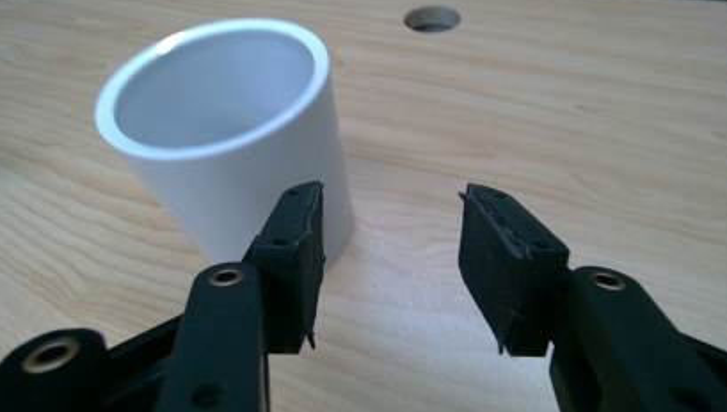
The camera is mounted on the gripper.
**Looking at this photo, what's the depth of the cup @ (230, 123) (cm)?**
18.9

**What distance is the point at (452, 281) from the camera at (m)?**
0.183

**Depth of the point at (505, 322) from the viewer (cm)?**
8.1

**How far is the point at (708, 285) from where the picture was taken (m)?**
0.172

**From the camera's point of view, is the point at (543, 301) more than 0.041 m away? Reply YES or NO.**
YES

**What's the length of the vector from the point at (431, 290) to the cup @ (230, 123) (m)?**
0.127

